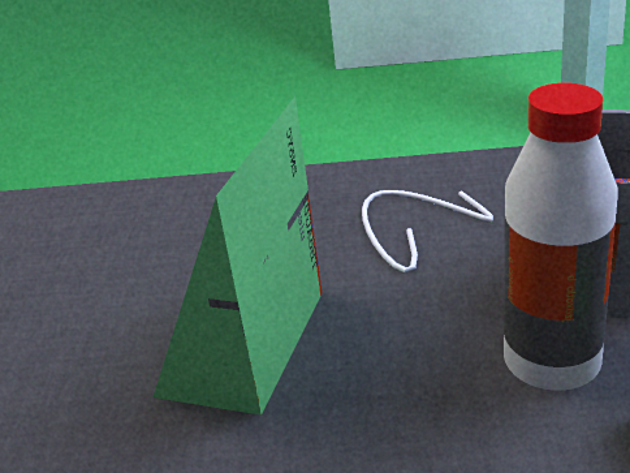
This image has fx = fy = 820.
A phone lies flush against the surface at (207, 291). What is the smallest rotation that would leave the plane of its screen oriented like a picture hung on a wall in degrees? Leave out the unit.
0
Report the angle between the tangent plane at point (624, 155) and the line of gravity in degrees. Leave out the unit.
1
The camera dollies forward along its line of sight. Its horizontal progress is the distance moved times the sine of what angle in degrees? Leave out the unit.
56
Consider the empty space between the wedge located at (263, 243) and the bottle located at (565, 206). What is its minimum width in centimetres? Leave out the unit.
10.7
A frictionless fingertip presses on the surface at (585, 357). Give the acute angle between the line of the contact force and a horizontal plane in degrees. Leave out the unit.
1
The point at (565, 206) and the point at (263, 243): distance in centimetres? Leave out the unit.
13.7
